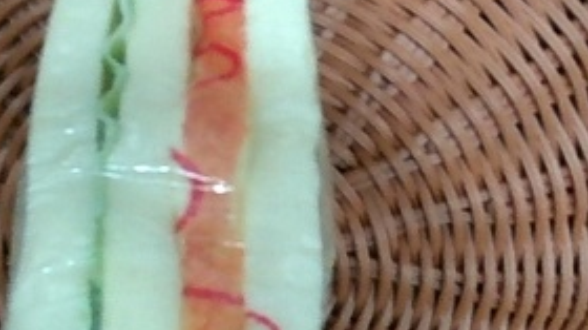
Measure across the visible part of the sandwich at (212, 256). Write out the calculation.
Real span ≈ 4.9 cm
Opposite edges: (13, 256), (332, 256)
Span in the image = 332 - 13 = 319 px
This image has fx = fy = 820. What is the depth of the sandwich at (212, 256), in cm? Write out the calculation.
Depth = focal length · real span / span in the image = 820 · 4.9 / 319 = 12.6 cm
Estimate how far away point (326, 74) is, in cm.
18.9
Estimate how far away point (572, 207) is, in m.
0.194
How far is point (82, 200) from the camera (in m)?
0.124
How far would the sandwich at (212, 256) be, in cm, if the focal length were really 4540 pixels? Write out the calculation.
Depth = focal length · real span / span in the image = 4540 · 4.9 / 319 = 69.7 cm
